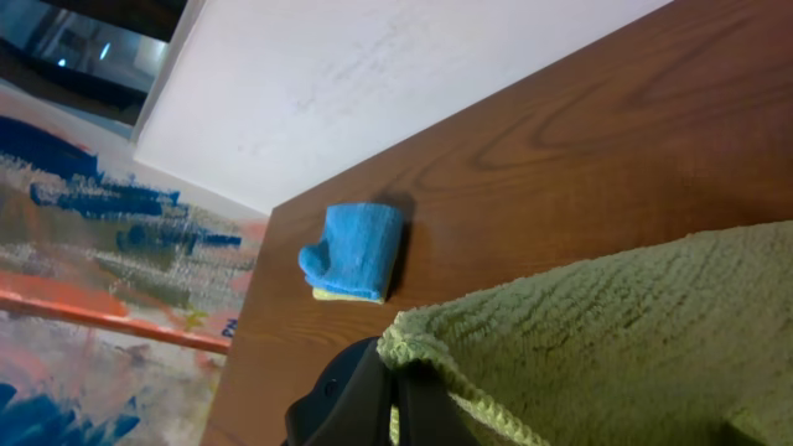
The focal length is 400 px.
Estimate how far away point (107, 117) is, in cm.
106.8
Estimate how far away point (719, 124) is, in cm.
32.5
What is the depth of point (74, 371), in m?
0.988
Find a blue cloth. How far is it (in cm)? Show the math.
Location: (348, 262)
Edge pixels: (338, 292), (360, 203)
Span in the image = √((360 - 338)² + (292 - 203)²) = 92 px
Actual span ≈ 13.3 cm
Distance from the camera = focal length · actual span / span in the image = 400 · 13.3 / 92 = 57.8 cm
